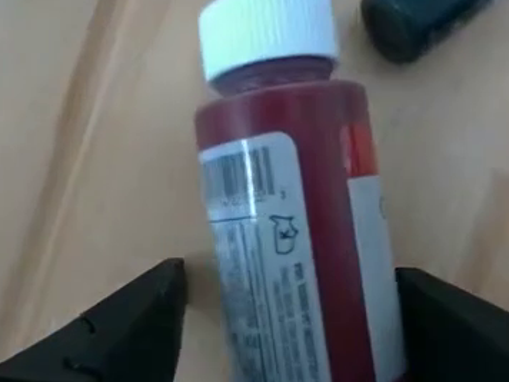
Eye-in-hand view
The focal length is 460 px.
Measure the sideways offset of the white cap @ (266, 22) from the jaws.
Left: 0.7 cm.
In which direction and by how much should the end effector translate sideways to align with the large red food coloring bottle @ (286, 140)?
Left: 0.3 cm.
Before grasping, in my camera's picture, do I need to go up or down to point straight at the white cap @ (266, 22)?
Up.
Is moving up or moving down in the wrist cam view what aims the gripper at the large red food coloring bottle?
Up.
